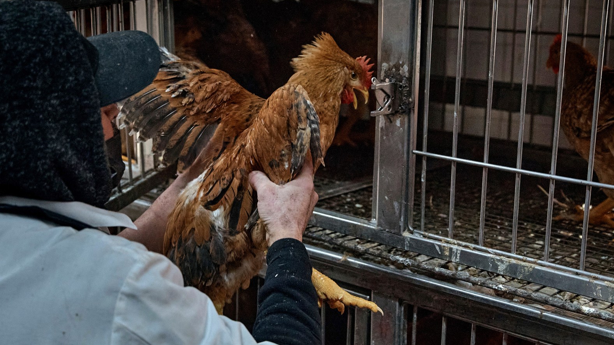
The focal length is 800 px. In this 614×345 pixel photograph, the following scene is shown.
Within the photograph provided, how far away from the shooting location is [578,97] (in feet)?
6.65

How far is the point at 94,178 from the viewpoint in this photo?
1103 millimetres

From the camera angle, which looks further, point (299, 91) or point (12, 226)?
point (299, 91)

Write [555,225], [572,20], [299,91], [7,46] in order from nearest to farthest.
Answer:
[7,46] < [299,91] < [555,225] < [572,20]

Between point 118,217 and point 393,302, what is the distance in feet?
2.45

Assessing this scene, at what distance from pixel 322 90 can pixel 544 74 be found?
1263mm

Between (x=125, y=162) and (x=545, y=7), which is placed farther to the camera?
(x=545, y=7)

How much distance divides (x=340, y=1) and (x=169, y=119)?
2.70 ft

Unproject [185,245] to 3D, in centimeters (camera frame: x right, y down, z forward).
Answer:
(-24, 14, 157)

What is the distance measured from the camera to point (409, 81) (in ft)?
5.25

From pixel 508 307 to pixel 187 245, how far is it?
635mm

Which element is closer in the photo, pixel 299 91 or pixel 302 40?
pixel 299 91

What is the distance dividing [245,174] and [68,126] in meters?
0.54

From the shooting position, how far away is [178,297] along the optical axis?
100 cm

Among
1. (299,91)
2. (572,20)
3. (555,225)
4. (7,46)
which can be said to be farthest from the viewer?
(572,20)

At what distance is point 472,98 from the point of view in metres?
2.71

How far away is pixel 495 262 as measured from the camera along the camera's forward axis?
1584 mm

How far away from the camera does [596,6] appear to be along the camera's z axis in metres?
2.55

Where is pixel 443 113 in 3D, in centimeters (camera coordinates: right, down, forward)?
(45, -19, 264)

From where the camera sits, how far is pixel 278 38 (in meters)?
2.15

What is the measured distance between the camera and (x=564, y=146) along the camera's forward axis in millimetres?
2484

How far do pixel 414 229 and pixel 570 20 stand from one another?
4.15 feet

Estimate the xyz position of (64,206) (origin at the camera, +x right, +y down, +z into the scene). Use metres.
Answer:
(-0.33, 0.05, 1.07)
